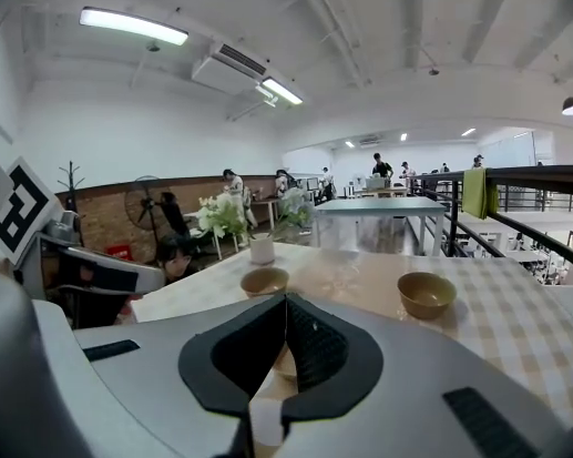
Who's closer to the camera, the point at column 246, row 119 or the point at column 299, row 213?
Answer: the point at column 299, row 213
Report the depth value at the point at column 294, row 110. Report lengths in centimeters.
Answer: ~401 cm
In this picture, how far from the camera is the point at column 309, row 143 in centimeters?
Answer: ~418 cm
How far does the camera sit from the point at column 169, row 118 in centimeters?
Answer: ~222 cm
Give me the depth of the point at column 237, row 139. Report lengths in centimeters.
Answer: ~346 cm
